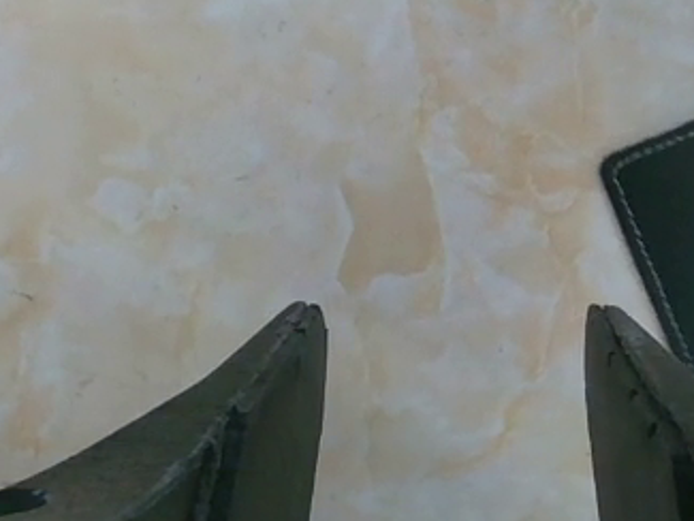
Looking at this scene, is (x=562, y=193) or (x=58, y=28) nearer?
(x=562, y=193)

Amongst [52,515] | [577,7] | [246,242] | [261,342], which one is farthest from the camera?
[246,242]

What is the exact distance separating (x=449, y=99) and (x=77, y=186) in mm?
112

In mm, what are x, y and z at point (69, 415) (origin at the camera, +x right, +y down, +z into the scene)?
(-80, 45, 282)

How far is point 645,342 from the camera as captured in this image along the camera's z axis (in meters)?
0.131

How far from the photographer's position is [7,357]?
0.286m

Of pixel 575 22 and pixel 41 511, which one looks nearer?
pixel 41 511

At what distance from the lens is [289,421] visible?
11.9 cm

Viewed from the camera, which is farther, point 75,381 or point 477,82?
point 75,381

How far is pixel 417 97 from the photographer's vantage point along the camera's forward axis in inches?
10.06

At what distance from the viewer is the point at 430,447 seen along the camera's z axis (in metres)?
0.258

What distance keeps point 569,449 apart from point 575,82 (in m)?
0.100

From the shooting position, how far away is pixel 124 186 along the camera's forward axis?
276 millimetres

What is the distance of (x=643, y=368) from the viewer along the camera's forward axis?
0.115 meters

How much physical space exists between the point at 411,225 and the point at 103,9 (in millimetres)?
111

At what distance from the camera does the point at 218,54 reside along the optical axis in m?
0.268

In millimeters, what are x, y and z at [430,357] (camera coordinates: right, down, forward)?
(24, 27, 257)

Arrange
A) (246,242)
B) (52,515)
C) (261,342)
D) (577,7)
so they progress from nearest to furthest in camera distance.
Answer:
(52,515) → (261,342) → (577,7) → (246,242)

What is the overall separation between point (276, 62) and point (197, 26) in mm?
26

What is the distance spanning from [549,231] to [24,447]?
16.6 cm

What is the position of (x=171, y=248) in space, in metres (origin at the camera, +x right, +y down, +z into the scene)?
(-0.049, -0.004, 0.273)

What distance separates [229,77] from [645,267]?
129 mm

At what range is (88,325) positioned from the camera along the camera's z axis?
280 millimetres
